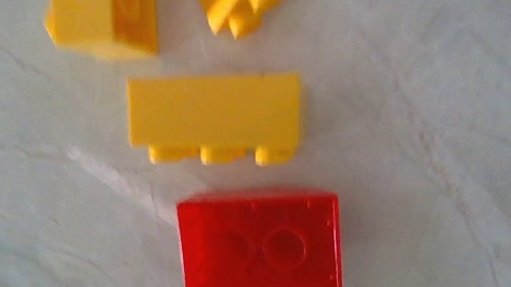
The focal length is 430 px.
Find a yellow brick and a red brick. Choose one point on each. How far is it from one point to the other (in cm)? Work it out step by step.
Yellow brick: pixel (213, 116), depth ≈ 11.5 cm
Red brick: pixel (262, 248), depth ≈ 12.6 cm
Difference across the image ≈ 4.0 cm
Depth difference = 12.6 - 11.5 = 1.1 cm
Straight-line distance = √(difference across the image² + depth difference²) = √(4.0² + 1.1²) = 4.1 cm
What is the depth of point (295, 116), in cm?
11.0
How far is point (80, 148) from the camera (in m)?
0.16
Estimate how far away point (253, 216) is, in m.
0.12
